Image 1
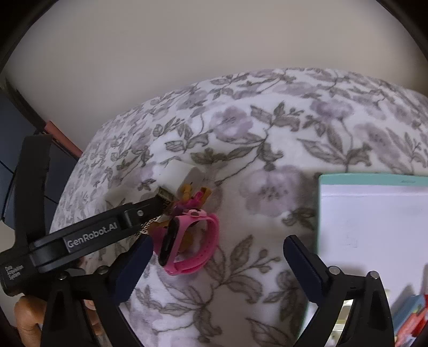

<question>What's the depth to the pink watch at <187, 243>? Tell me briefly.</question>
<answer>6.0 in, roughly.</answer>
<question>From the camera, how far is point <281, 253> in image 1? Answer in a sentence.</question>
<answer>The depth is 5.0 in.</answer>
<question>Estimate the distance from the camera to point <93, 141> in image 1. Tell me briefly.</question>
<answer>About 21.6 in from the camera.</answer>
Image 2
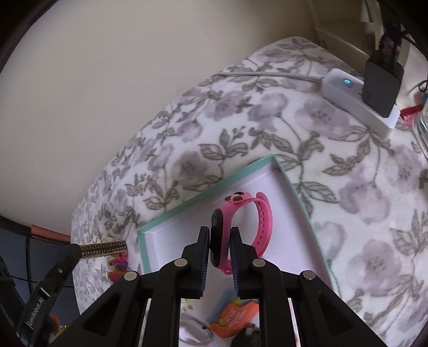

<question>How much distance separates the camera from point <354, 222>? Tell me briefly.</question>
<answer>4.8 in from the camera.</answer>
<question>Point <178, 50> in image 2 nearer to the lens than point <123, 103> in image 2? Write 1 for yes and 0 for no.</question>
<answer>1</answer>
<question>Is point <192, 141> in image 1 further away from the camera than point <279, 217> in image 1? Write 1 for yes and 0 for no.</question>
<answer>1</answer>
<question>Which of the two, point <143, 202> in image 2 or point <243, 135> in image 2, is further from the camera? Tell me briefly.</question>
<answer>Farther: point <143, 202> in image 2</answer>
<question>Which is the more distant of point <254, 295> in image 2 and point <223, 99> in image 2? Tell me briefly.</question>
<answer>Point <223, 99> in image 2, by depth.</answer>
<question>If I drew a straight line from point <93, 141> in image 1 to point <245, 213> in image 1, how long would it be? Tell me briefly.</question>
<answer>Estimated: 28.5 in.</answer>
